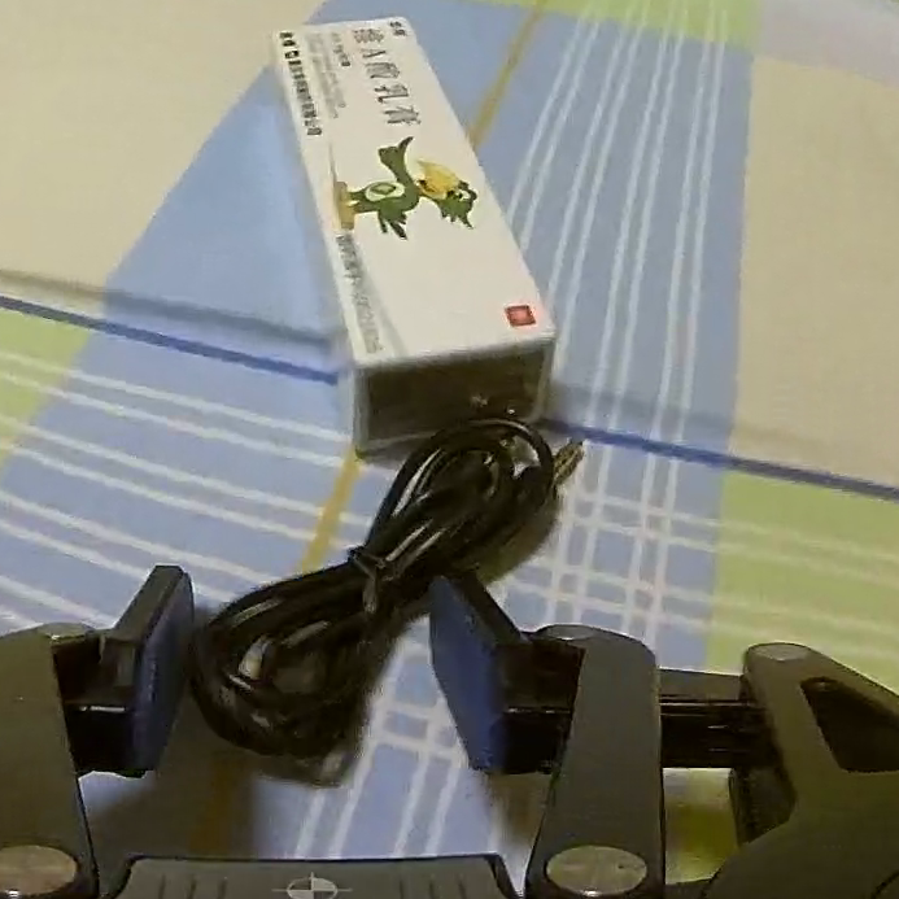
(1) Could you tell me the width of the white medicine carton at pixel (453, 335)? Measure in cm.
Solution: 3.7
(2) how far away is the white medicine carton at pixel (453, 335) from the camera in this shot
Measure in cm.
Solution: 17.1
